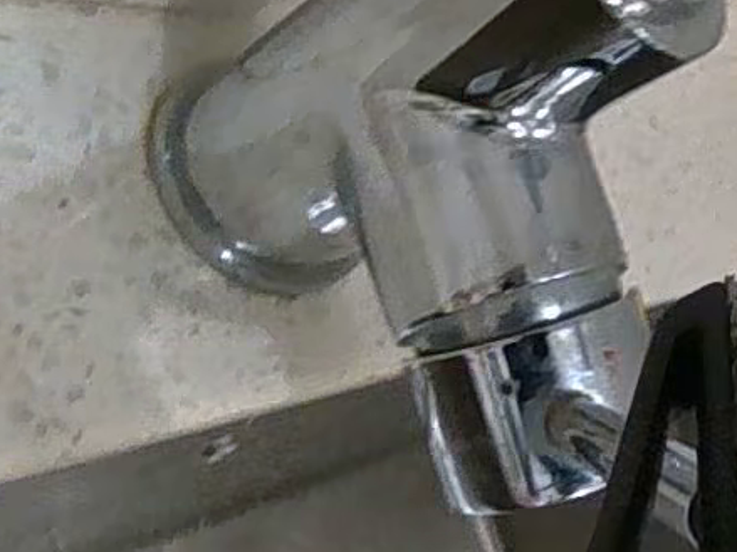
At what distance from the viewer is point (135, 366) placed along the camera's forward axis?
0.227 metres

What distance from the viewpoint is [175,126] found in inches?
10.05

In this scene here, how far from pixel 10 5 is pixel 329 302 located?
8.7 centimetres

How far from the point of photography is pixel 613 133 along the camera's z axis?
0.355m

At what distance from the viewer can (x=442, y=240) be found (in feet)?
0.656

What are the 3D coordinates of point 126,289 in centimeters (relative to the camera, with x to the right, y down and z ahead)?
(-4.6, 0.3, 23.3)

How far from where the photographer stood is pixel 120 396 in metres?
0.221

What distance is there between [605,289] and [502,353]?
0.073 ft

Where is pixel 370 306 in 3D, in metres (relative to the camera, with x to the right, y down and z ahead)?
(0.002, 0.008, 0.271)

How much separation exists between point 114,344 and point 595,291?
0.094m

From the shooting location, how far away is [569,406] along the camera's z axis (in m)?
0.190

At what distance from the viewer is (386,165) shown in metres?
0.206

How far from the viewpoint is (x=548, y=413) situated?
0.191 m

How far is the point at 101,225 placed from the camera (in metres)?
0.236

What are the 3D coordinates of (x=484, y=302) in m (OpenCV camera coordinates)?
(0.021, 0.005, 0.195)
